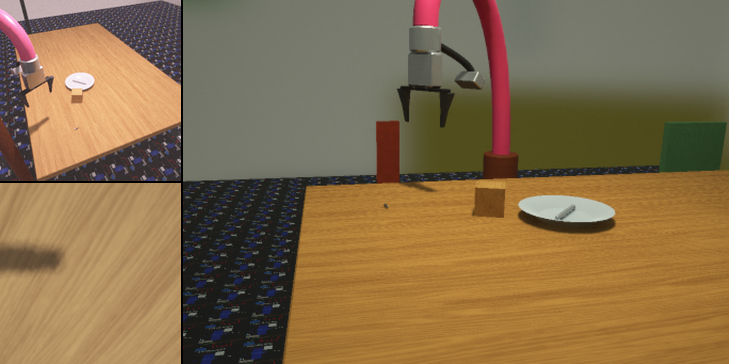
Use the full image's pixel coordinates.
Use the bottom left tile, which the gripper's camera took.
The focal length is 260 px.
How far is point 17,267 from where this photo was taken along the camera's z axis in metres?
0.210

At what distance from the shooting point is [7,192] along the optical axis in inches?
7.13

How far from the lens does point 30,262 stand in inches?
8.26

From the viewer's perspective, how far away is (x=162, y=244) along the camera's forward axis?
218 mm

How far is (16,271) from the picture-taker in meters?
0.212

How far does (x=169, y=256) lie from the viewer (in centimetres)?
22.4

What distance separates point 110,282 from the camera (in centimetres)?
22.8
